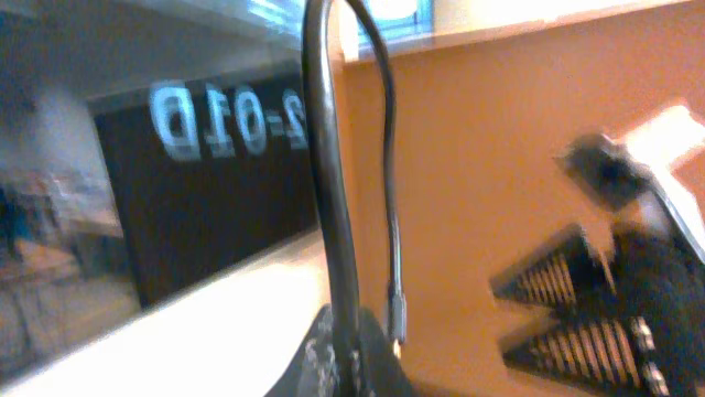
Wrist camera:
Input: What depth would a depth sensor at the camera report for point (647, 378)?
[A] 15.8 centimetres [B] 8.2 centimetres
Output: [A] 15.8 centimetres
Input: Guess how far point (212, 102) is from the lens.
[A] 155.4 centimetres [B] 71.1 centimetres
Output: [B] 71.1 centimetres
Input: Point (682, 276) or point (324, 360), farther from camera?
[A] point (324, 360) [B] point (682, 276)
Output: [B] point (682, 276)
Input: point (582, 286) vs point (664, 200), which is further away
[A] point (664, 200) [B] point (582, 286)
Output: [B] point (582, 286)
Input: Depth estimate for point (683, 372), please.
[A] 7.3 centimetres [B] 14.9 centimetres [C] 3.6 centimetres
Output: [B] 14.9 centimetres
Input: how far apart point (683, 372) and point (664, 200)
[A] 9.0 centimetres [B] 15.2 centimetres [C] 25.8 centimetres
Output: [A] 9.0 centimetres
